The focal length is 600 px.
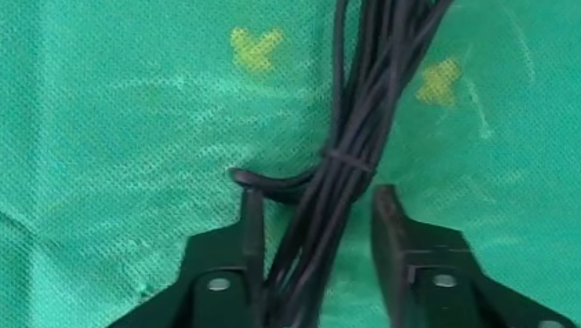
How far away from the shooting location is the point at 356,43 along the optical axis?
0.598ft

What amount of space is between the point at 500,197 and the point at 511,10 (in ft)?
0.20

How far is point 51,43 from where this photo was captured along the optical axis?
0.17 meters

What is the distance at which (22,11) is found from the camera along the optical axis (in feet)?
0.56

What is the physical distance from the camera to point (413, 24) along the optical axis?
17.1 cm

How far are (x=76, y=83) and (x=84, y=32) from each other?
0.01 metres

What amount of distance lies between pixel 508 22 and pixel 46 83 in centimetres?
14.2

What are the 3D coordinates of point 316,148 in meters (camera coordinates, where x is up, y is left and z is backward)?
(0.005, -0.008, -0.188)

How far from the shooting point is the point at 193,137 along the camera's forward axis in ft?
0.60

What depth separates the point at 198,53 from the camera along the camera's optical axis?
0.589 feet

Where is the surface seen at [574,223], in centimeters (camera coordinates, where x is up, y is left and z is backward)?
(-2.1, -9.6, -20.4)

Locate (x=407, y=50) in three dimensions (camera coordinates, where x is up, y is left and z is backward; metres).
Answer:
(0.031, -0.032, -0.167)

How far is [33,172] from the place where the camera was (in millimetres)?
175

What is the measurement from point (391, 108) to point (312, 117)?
0.115ft

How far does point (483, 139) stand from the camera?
7.67 inches

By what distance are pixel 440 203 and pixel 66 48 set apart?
4.86 inches

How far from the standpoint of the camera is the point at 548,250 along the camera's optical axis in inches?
7.99

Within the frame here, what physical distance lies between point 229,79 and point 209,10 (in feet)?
0.07
